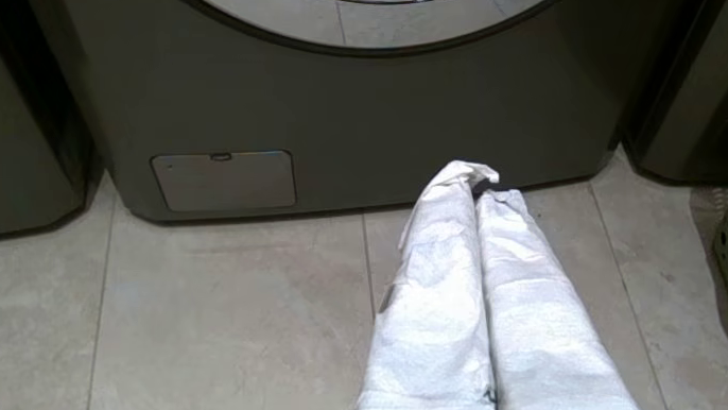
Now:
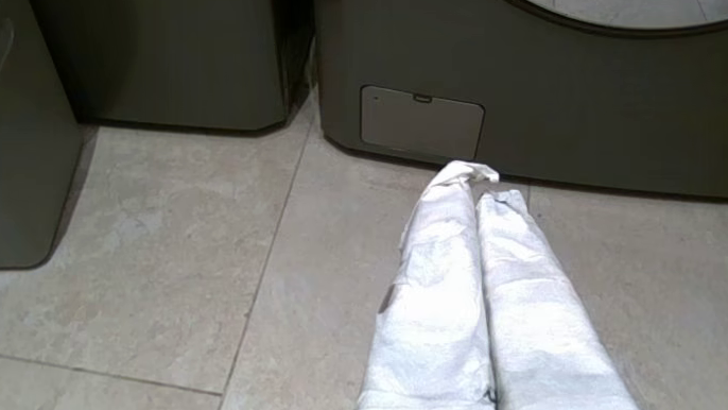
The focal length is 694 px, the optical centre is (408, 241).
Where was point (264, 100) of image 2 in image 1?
[51, 189]
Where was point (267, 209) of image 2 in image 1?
[82, 311]
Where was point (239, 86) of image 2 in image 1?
[11, 186]
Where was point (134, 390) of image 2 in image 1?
out of view
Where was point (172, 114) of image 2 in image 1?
out of view
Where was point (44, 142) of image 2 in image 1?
out of view
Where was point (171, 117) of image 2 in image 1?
out of view
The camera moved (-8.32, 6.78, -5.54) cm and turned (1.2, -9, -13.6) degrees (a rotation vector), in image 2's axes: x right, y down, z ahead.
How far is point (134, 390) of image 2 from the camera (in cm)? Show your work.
Same point in image 1: out of view, so can't triangulate
Estimated depth ≈ 81.5 cm
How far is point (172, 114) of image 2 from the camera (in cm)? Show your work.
Same point in image 1: out of view, so can't triangulate
Estimated depth ≈ 99.0 cm
